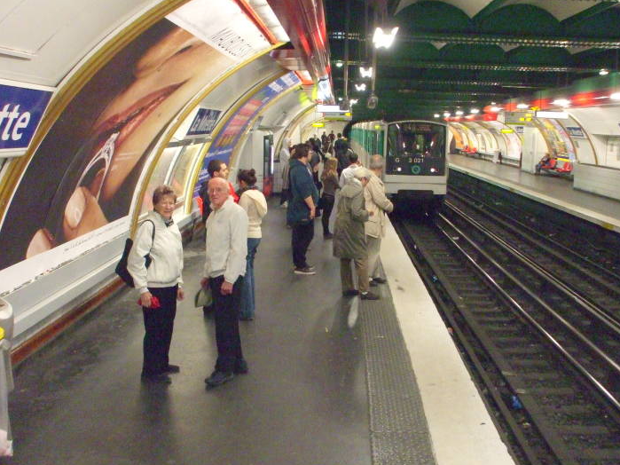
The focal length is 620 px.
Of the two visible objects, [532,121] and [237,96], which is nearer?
[237,96]

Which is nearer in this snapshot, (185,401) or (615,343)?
(185,401)

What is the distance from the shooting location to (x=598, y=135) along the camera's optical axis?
1941cm

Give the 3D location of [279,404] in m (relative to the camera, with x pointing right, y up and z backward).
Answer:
(-0.20, -1.17, -4.28)

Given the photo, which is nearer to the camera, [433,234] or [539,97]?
[433,234]

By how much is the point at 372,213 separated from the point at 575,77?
47.7 ft

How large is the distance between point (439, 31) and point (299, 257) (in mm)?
5244

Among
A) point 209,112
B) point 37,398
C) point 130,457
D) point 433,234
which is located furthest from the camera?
point 433,234

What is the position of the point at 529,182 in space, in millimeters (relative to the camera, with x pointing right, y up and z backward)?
(7933, 1807, -22283)

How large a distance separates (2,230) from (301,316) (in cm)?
293

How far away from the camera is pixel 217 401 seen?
4305 millimetres

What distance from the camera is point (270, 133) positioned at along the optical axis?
14.7 meters

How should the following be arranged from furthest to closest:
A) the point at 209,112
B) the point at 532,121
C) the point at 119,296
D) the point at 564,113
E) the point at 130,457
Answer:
the point at 532,121 > the point at 564,113 > the point at 209,112 > the point at 119,296 > the point at 130,457

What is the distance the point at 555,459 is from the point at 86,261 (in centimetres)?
448

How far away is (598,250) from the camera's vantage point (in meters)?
13.0

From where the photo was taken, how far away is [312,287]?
24.2ft

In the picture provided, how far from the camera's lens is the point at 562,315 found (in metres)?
8.78

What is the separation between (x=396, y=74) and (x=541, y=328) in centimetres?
1209

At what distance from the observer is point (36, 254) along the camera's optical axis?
5.02 meters

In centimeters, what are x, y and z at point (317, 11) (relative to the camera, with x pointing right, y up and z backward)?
(7, 204, -573)

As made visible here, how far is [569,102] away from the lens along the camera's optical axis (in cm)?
1822

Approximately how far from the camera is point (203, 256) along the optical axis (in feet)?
29.2

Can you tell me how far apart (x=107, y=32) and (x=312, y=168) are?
30.1 ft
